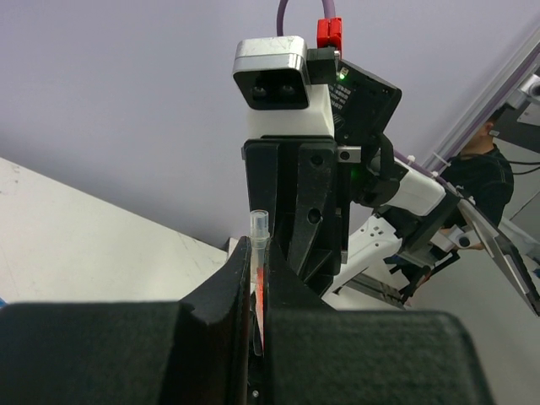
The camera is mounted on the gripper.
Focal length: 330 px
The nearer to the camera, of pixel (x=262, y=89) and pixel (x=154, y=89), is pixel (x=262, y=89).
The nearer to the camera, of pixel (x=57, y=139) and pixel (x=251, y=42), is pixel (x=251, y=42).
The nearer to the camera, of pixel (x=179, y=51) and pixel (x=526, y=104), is pixel (x=179, y=51).
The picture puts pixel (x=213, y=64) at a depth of 61.6 centimeters.
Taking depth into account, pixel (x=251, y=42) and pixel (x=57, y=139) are 63.0 centimeters apart.
